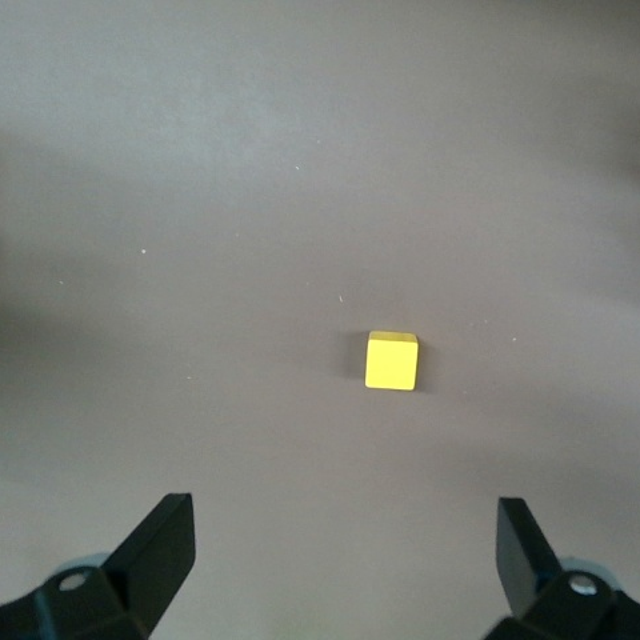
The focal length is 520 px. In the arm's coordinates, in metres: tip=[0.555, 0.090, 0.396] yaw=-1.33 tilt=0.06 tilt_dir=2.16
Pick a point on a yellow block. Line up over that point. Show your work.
Yellow block: at (391, 352)
Spot straight below the gripper: (392, 326)
Error right in the picture ≈ 0.000 m
Error up in the picture ≈ -0.021 m
Picture right, in the arm's axes = (cos(yaw), sin(yaw)) = (cos(-1.33), sin(-1.33)) = (0.238, -0.971)
Picture up, in the arm's axes = (-sin(yaw), cos(yaw)) = (0.971, 0.238)
Move = error right × picture right + error up × picture up = 0.000 × (0.238, -0.971) + (-0.021) × (0.971, 0.238) = (-0.020, -0.005) m
Target = tip + move = (0.555, 0.090) + (-0.020, -0.005) = (0.535, 0.085) m
Distance to move = √((-0.020)² + (-0.005)²) = 0.021 m
Lined up before the move (within 0.02 m)? 0.021 ≥ 0.02, so no
